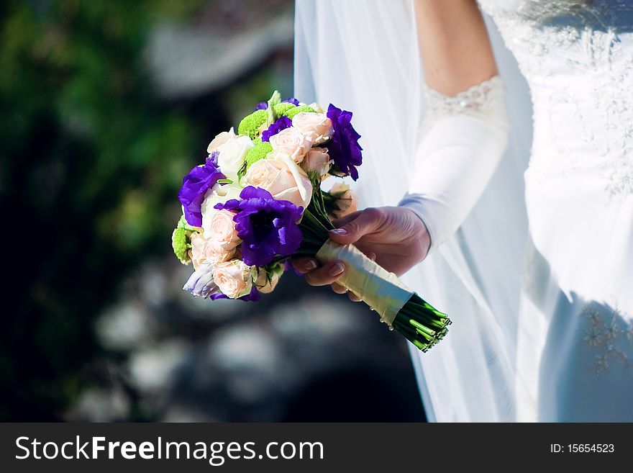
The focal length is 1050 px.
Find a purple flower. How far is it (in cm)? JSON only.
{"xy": [265, 225], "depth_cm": 90.8}
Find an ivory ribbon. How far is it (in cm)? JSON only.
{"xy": [367, 280], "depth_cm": 96.2}
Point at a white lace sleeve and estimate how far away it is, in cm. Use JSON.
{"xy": [457, 155], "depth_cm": 110.1}
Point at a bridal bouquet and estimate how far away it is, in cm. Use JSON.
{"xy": [284, 214], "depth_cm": 89.6}
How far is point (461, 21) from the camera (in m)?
1.130
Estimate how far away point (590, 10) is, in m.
1.032
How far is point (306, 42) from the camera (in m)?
1.208
